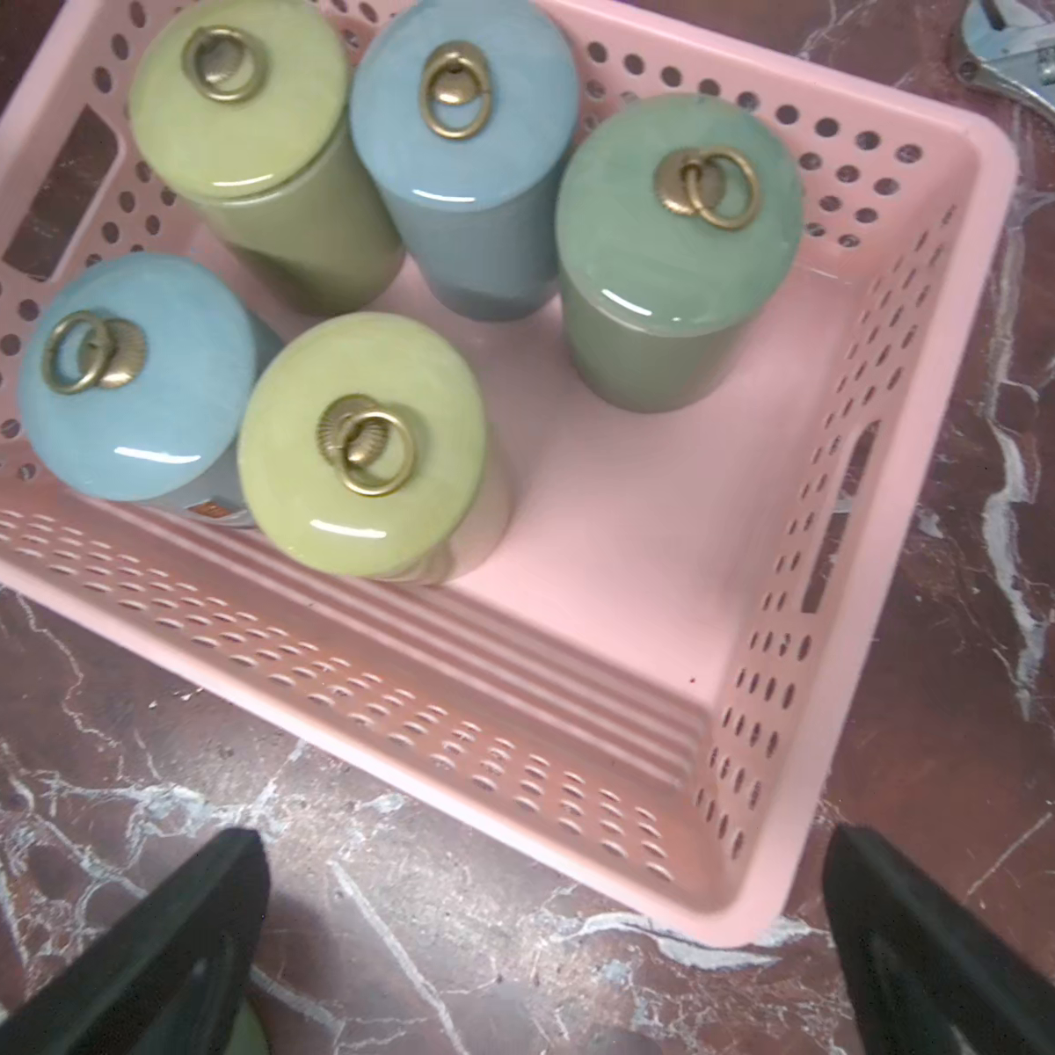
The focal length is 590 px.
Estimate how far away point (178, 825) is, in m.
0.26
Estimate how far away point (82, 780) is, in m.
0.26
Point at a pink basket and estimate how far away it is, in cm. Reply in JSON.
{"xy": [606, 697], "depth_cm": 25.3}
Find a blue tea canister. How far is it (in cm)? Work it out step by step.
Pixel: (465, 90)
Edge pixels: (363, 160), (563, 160)
Size in pixels = 563 - 363 = 200 px
Physical size ≈ 6.8 cm
Distance = focal length * physical size / size in pixels = 590 * 6.8 / 200 = 20.1 cm
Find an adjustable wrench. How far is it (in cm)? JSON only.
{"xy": [1022, 56], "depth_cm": 27.4}
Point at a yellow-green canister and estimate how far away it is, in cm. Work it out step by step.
Pixel: (243, 78)
Edge pixels: (171, 186), (350, 134)
Size in pixels = sqrt((350 - 171)^2 + (186 - 134)^2) = 186 px
Physical size ≈ 6.4 cm
Distance = focal length * physical size / size in pixels = 590 * 6.4 / 186 = 20.3 cm
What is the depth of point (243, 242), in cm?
23.1
